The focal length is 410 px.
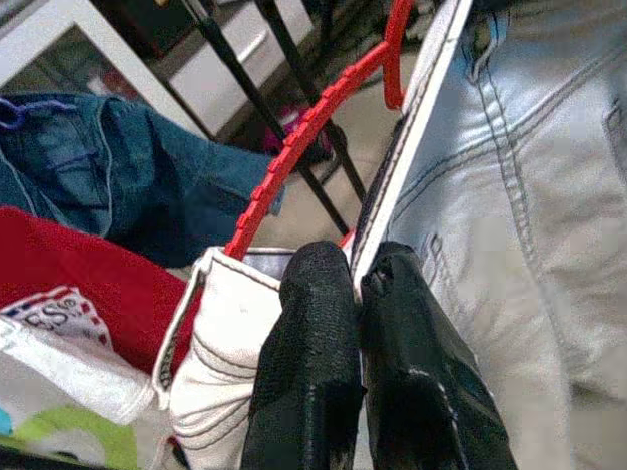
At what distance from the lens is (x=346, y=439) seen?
65 millimetres

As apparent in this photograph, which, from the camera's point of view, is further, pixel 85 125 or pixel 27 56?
pixel 27 56

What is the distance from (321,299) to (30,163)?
618mm

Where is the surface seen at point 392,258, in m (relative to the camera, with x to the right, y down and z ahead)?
(0.016, 0.005, 0.083)

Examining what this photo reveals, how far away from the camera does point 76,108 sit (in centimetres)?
53.6

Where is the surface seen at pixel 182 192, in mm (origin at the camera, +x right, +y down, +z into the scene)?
(-199, -64, 626)

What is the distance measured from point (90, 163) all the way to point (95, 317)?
21.7 cm

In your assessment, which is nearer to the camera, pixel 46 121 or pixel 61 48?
pixel 46 121

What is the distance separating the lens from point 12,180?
53.9cm

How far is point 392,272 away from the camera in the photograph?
7.9 cm

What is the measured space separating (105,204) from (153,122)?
137 millimetres

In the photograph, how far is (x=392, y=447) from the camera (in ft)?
0.212

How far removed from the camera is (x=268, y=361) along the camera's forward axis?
6.6cm

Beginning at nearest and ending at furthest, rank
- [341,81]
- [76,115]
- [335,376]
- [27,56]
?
[335,376]
[341,81]
[76,115]
[27,56]

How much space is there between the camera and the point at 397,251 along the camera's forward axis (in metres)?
0.086

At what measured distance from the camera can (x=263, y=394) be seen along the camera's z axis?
0.063 metres

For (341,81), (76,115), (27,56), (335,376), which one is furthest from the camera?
(27,56)

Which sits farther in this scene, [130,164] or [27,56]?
[27,56]

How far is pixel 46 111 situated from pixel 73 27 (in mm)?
576

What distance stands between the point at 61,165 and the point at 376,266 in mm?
600

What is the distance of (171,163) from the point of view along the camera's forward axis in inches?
23.12

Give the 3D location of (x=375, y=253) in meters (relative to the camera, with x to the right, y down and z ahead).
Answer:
(0.013, 0.004, 0.085)
